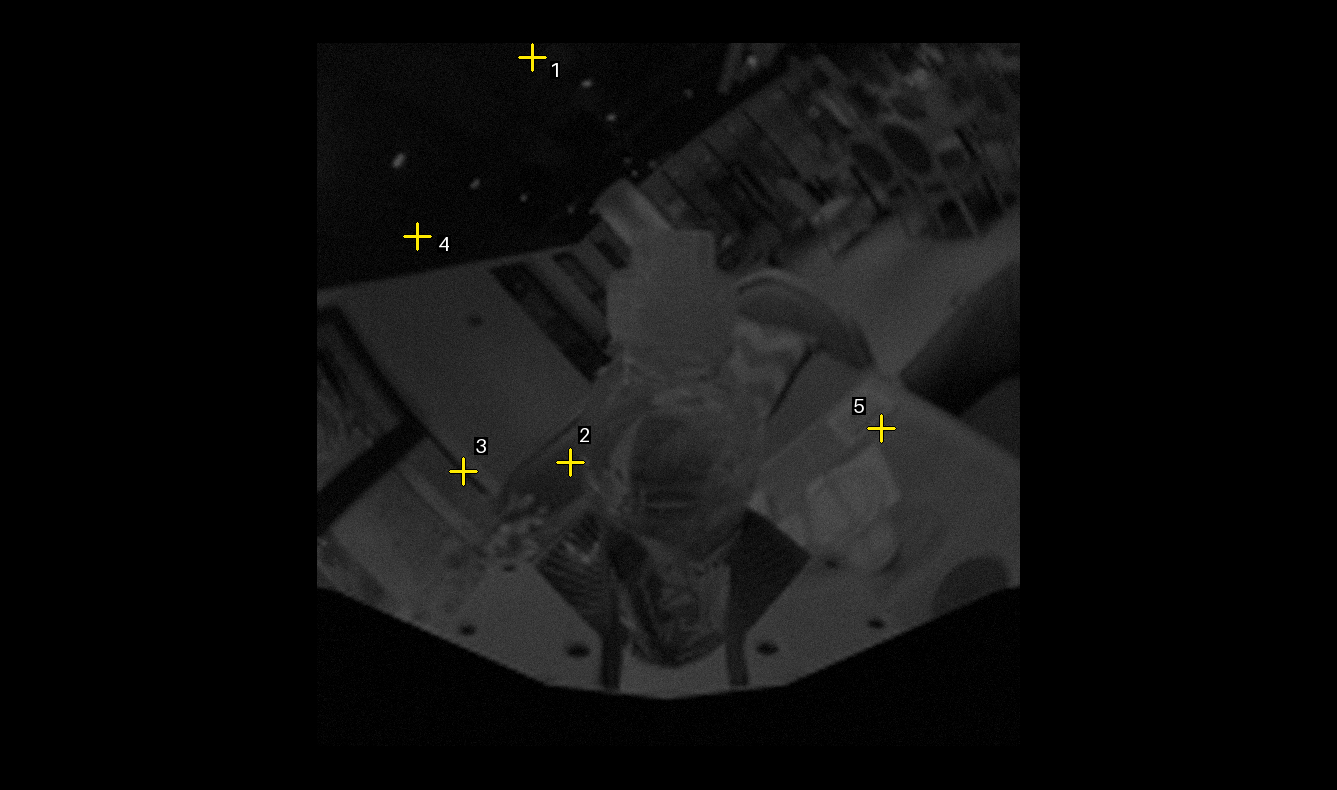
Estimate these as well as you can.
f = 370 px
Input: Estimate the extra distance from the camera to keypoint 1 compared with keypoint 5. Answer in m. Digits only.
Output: 1.38
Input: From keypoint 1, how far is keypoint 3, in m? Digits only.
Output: 3.15
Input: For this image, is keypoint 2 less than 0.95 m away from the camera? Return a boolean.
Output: false
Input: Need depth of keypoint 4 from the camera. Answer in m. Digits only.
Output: 2.49
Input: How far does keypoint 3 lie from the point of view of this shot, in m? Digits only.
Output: 1.93
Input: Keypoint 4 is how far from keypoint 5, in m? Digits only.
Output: 3.52
